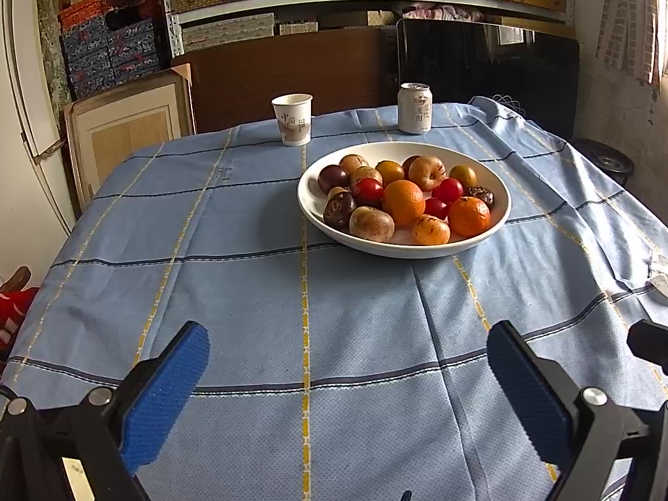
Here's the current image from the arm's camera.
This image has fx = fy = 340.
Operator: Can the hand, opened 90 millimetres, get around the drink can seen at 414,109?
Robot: Yep
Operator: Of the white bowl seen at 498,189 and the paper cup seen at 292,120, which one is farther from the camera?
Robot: The paper cup
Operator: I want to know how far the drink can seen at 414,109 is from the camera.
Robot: 598 millimetres
